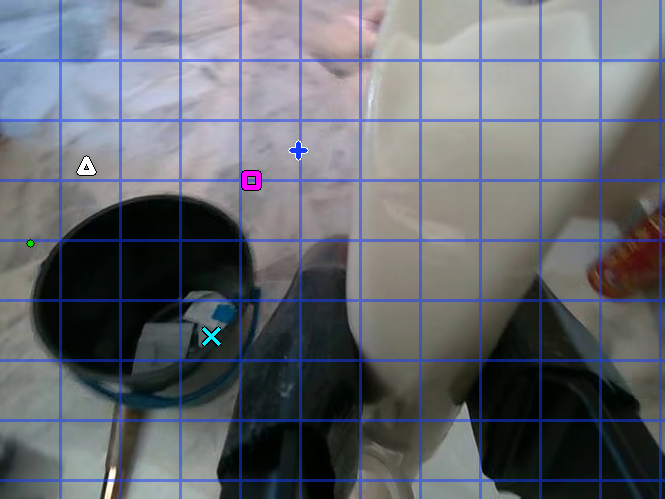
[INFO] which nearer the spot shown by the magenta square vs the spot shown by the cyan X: the spot shown by the cyan X
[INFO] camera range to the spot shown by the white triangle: 100.8 cm
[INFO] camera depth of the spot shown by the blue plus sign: 109.3 cm
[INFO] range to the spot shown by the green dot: 88.4 cm
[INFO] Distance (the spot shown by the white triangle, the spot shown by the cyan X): 56.1 cm
